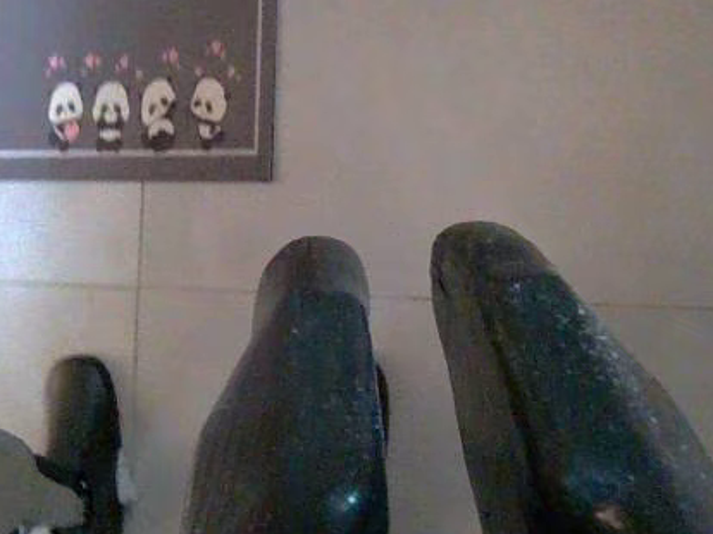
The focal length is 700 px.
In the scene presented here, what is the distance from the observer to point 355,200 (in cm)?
63.7

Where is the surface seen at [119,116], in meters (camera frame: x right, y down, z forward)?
(-0.230, -0.147, 0.652)

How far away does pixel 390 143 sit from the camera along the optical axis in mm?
631

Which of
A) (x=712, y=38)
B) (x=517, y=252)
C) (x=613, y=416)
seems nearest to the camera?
(x=613, y=416)

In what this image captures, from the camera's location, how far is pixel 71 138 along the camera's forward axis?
65.6 centimetres

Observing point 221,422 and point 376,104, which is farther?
point 376,104

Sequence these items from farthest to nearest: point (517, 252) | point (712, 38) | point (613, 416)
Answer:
point (712, 38), point (517, 252), point (613, 416)

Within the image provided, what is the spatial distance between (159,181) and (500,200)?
32.0 centimetres

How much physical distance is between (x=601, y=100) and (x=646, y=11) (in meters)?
0.087

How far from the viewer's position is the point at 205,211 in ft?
2.134

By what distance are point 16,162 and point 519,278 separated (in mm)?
693

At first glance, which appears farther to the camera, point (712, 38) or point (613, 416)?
point (712, 38)

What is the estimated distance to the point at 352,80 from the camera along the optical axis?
2.070ft

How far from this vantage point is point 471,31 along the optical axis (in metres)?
0.618

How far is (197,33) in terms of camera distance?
642mm

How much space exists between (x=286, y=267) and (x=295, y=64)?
0.585 m

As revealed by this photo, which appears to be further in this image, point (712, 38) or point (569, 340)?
point (712, 38)

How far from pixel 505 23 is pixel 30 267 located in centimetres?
50.8

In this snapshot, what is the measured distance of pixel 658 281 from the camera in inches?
24.17

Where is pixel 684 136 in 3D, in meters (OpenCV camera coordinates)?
(0.283, -0.113, 0.608)

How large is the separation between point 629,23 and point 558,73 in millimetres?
73

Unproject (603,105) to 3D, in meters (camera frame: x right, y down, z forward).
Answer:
(0.215, -0.142, 0.609)

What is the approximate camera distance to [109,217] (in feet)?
2.159
